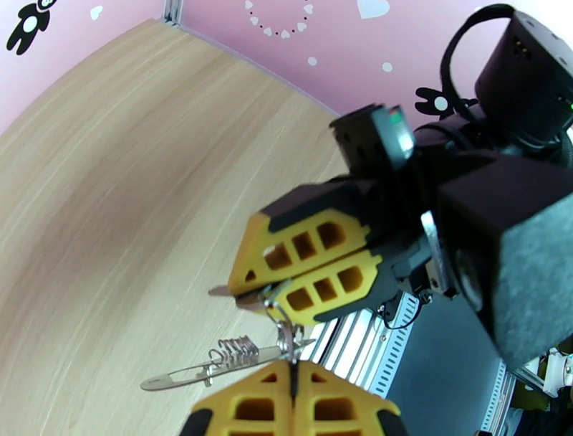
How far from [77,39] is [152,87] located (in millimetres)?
247

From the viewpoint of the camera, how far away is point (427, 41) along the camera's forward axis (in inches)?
18.03

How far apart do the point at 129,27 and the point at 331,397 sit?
82.8 cm

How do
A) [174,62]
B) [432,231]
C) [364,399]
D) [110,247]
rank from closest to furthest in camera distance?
[364,399]
[432,231]
[110,247]
[174,62]

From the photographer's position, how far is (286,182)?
19.85 inches

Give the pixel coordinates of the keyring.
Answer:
[203,371]

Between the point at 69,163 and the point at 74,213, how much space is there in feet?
0.313

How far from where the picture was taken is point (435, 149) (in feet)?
0.364

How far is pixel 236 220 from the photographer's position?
44.7 cm

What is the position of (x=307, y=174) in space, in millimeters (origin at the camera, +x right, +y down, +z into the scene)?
(24, -87, 525)

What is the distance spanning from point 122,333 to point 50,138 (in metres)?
0.369

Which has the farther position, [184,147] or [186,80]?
[186,80]

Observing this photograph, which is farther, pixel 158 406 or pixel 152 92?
pixel 152 92

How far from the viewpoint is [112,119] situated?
435 mm

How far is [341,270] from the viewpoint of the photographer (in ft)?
0.406

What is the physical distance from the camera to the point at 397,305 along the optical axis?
0.484 m

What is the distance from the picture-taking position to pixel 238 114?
0.529 metres

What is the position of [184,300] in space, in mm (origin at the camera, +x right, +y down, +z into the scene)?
(-147, 102, 377)
